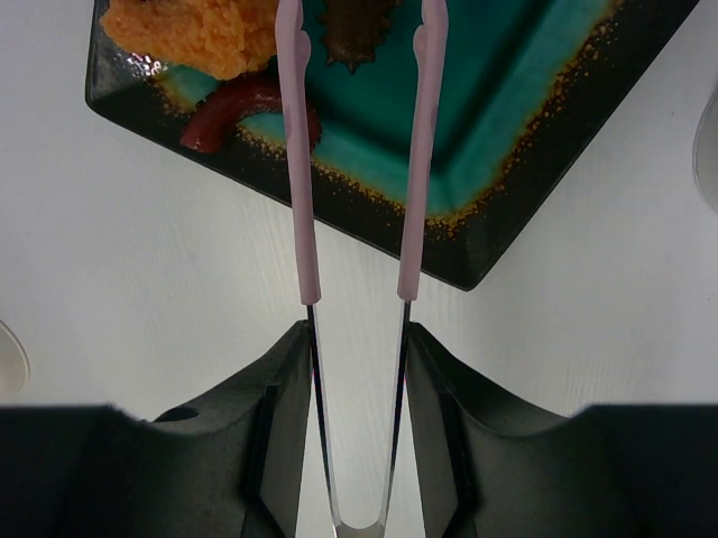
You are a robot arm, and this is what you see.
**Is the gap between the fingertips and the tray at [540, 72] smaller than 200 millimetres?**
Yes

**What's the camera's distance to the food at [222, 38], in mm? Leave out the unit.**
159

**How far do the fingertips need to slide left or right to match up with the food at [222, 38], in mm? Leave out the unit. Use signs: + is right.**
-49

